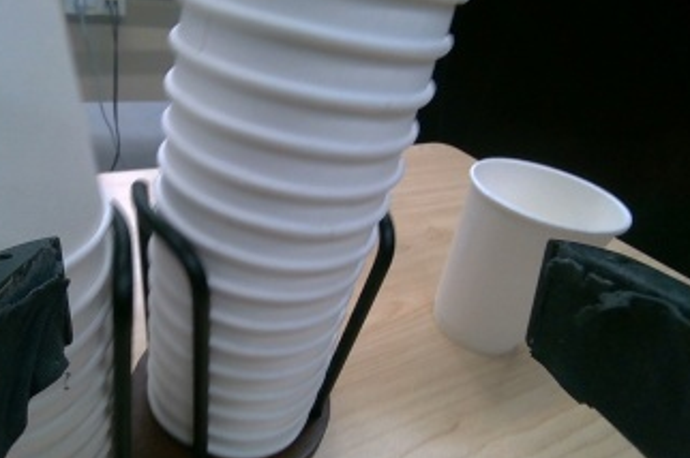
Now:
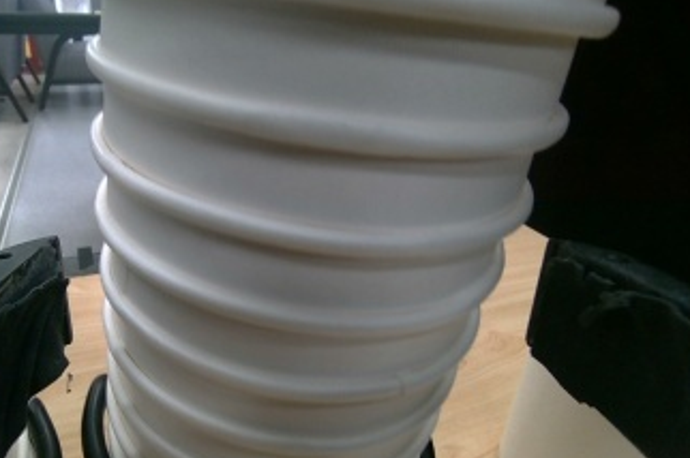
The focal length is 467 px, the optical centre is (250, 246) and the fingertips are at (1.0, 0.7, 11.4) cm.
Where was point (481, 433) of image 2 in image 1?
[419, 294]
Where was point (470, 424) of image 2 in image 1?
[411, 288]
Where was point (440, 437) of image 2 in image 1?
[387, 296]
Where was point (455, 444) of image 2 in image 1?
[399, 300]
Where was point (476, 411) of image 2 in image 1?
[416, 280]
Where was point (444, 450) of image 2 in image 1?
[390, 305]
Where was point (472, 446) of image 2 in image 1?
[412, 302]
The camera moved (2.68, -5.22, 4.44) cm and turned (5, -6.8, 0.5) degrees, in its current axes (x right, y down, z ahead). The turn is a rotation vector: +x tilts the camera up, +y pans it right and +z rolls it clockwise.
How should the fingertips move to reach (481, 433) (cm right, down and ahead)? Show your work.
In image 1: (419, 294)
Lens distortion: small
With the camera's turn undone = (419, 294) rotated by (-5, 6.8, -0.5) degrees = (488, 338)
Parallax in y = 338 - 433 = -95 px
Pixels from centre = 338 - 246 = 92 px
Depth = (focal length * move down - pixels from centre * move ahead) / parallax = (467 * (-5.22) - 92 * 4.44) / (-95) = (-2437.74 - 408.48) / (-95) = -2846.22 / (-95) = 30.0 cm
Right of the camera: about 15.0 cm
Down from the camera: about 12.2 cm
Offset = (right, down, depth) - fingertips = (15.0, 12.2, 30.0) - (1.0, 0.7, 11.4) = (14.0, 11.5, 18.6) cm
Between the fingers? no
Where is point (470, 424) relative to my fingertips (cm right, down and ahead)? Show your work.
In image 1: (411, 288)
Lens distortion: small
With the camera's turn undone = (411, 288) rotated by (-5, 6.8, -0.5) degrees = (479, 331)
Parallax in y = 331 - 424 = -93 px
Pixels from centre = 331 - 246 = 85 px
Depth = (focal length * move down - pixels from centre * move ahead) / parallax = (467 * (-5.22) - 85 * 4.44) / (-93) = (-2437.74 - 377.4) / (-93) = -2815.14 / (-93) = 30.3 cm
Right of the camera: about 14.4 cm
Down from the camera: about 11.7 cm
Offset = (right, down, depth) - fingertips = (14.4, 11.7, 30.3) - (1.0, 0.7, 11.4) = (13.4, 11.0, 18.9) cm
Between the fingers? no
